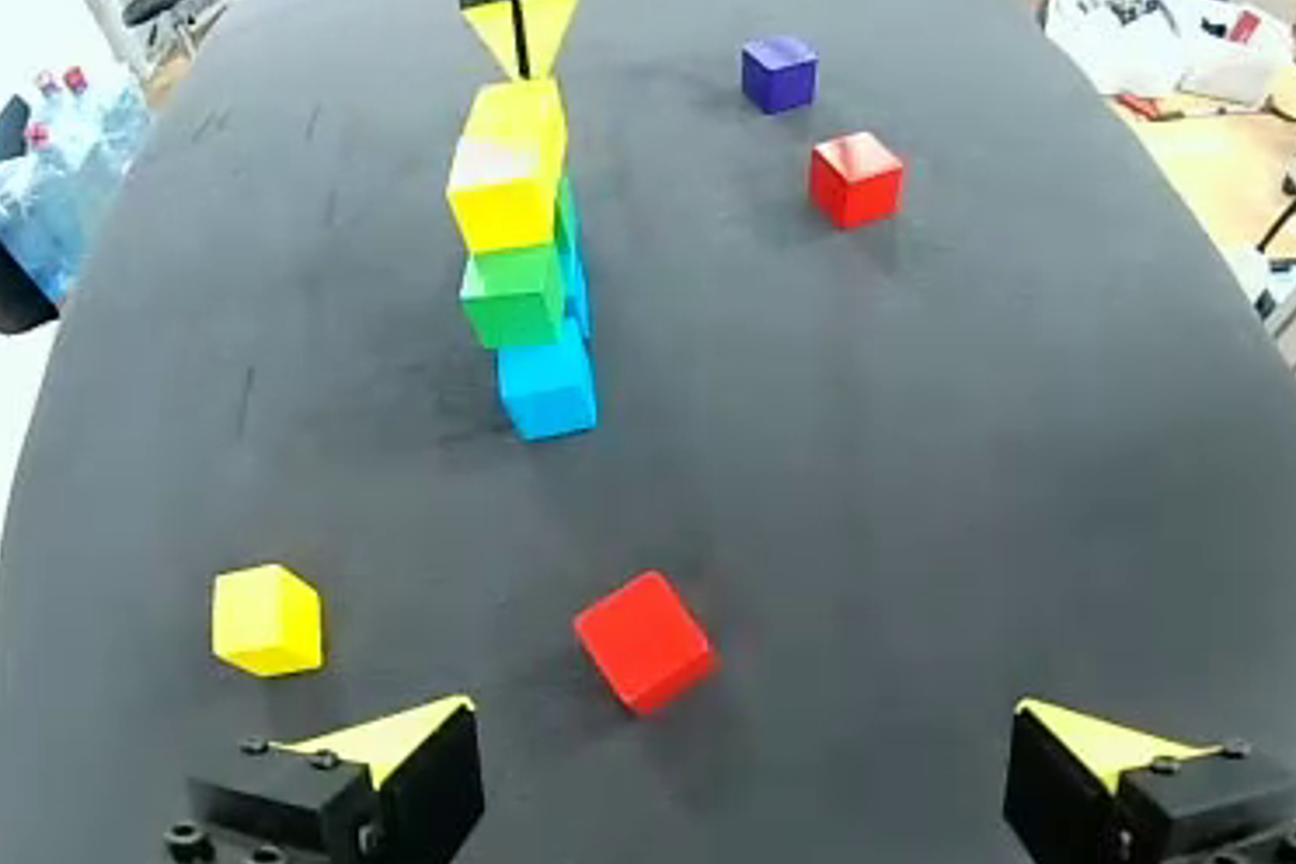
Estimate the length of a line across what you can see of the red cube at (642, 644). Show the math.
Actual size ≈ 3.2 cm
Edges: (601, 672), (691, 612)
Apparent size = √((691 - 601)² + (672 - 612)²) = 108 px
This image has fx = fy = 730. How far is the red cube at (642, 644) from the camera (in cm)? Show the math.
Depth = focal length · actual size / apparent size = 730 · 3.2 / 108 = 21.6 cm
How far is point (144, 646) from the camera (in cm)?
22.1
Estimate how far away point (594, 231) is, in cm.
32.4
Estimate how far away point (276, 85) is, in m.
0.41
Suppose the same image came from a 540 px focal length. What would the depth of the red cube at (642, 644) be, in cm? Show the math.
Depth = focal length · actual size / apparent size = 540 · 3.2 / 108 = 16.0 cm
